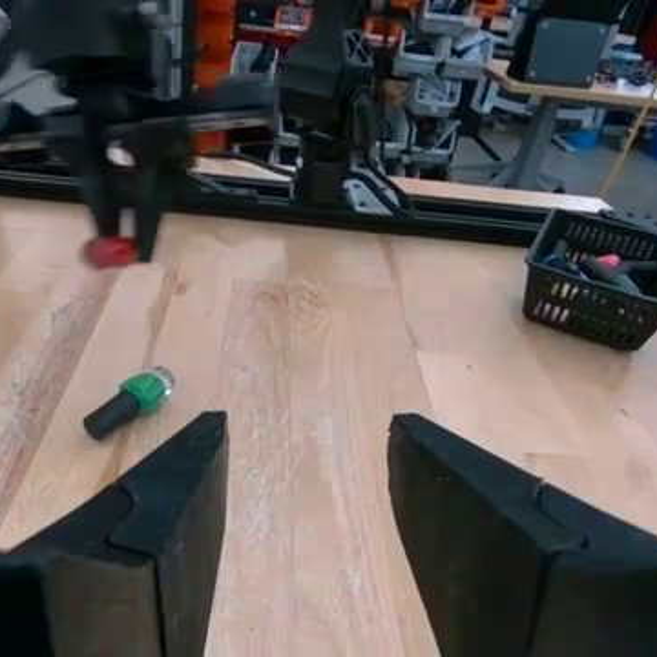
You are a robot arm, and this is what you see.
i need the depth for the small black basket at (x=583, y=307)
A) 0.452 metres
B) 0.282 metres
A
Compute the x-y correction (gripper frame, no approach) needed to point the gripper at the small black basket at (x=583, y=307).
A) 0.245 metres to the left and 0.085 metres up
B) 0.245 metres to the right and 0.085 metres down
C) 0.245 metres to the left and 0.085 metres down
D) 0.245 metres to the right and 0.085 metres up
B
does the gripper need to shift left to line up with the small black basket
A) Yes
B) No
B
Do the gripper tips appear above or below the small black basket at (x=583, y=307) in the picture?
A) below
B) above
A
